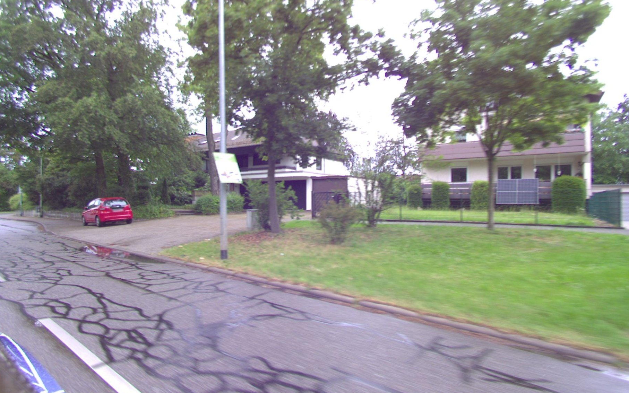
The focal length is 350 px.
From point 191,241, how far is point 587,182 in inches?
891

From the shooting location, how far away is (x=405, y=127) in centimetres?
1187

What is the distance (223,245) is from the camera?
413 inches

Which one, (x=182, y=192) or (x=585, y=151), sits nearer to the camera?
(x=585, y=151)

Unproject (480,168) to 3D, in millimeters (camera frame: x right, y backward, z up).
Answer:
(12005, -25419, 1965)

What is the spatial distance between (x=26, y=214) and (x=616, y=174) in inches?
2467

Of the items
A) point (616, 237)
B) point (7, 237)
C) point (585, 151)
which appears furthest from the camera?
point (585, 151)

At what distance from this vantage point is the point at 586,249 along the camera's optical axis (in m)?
8.30

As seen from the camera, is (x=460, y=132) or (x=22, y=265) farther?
(x=460, y=132)

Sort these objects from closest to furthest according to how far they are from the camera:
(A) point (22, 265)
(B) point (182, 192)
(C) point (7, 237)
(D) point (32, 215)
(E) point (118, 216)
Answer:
(A) point (22, 265), (C) point (7, 237), (E) point (118, 216), (B) point (182, 192), (D) point (32, 215)

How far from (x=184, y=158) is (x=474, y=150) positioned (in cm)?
1962

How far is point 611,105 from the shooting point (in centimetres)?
956

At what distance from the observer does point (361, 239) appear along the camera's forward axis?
1040 cm

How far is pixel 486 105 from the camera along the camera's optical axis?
10672mm

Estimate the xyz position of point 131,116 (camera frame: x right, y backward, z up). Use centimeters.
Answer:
(-1088, -2020, 462)

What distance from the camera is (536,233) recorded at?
34.0 ft

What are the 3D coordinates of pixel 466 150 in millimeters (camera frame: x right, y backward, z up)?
(10653, -24647, 3108)

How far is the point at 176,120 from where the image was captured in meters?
21.0

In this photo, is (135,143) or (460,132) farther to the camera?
(135,143)

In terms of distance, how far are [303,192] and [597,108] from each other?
700 inches

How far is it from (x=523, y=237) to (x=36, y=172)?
4105 cm

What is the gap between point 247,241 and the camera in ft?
36.6

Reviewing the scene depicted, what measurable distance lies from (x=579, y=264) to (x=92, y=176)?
30320 millimetres
